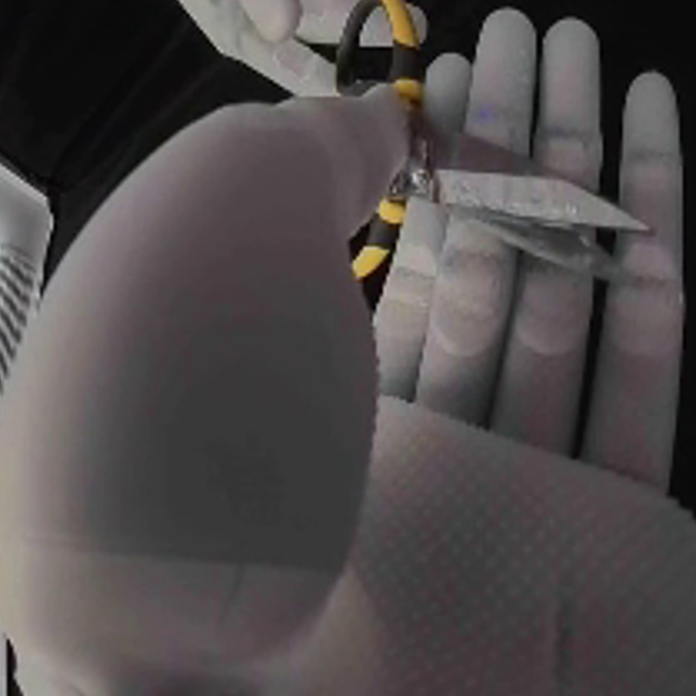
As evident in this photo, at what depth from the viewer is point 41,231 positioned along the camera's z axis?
1.327 m

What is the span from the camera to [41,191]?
1355 mm

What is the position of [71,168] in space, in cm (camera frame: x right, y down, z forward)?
(-97.3, -45.6, 133.5)

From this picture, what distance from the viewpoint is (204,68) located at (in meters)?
1.013

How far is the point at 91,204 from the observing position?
121.8 centimetres

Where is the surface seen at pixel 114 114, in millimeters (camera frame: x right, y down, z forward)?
(-760, -569, 1238)

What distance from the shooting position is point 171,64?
112.4 cm

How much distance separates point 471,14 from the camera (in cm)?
60.8

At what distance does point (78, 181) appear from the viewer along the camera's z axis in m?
1.338

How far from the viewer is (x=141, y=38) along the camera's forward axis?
43.08 inches

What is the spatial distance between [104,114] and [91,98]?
0.068m

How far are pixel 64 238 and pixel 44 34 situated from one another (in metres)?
0.528

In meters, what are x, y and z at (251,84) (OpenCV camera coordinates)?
(-0.212, -0.452, 0.886)

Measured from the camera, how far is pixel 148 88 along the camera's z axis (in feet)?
3.849
